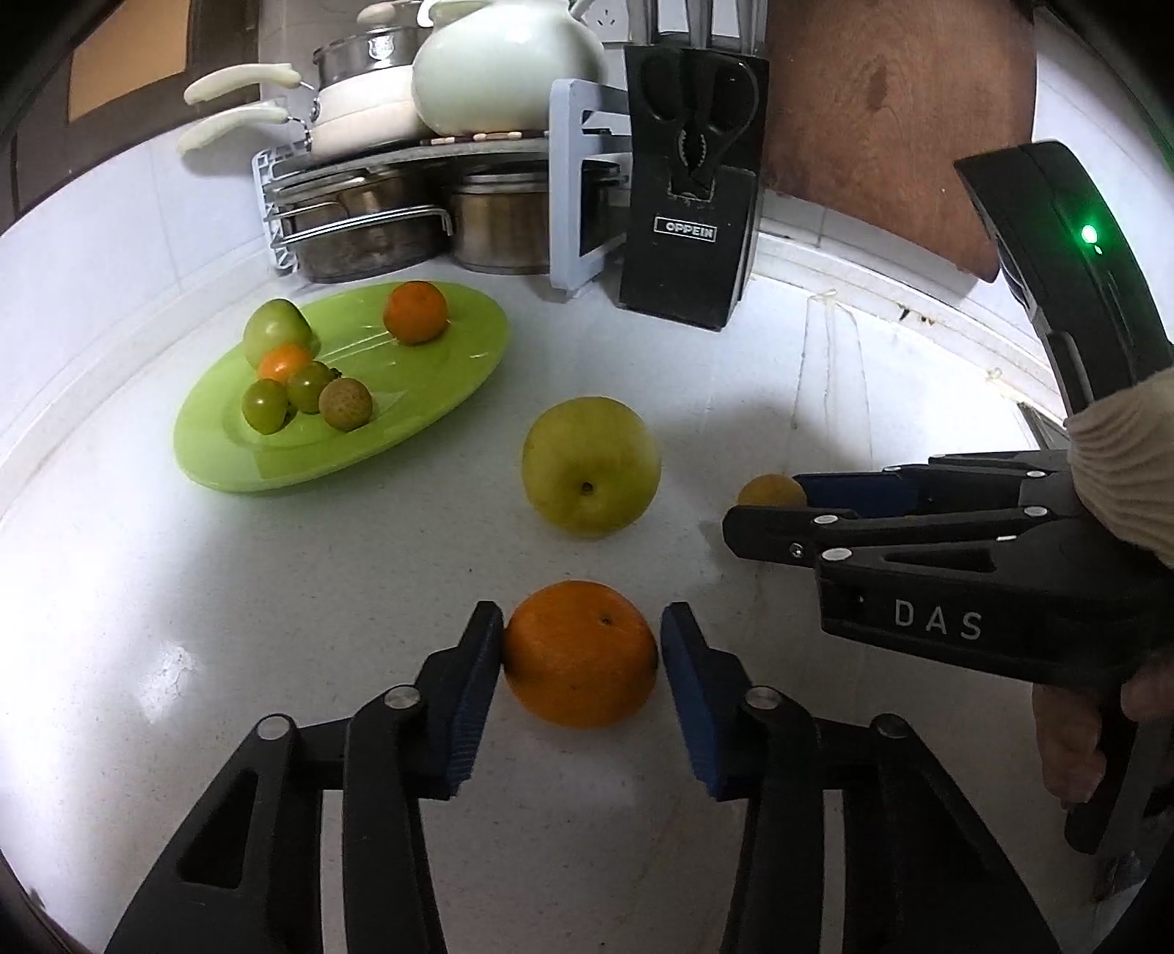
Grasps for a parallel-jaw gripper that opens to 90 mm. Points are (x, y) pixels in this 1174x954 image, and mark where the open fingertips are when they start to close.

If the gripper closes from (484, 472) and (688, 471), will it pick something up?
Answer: Yes

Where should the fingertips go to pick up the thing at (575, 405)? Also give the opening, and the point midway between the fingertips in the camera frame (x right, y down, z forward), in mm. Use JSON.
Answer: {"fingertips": [[489, 481], [690, 500]], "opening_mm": 75, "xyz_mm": [3, -2, 165]}

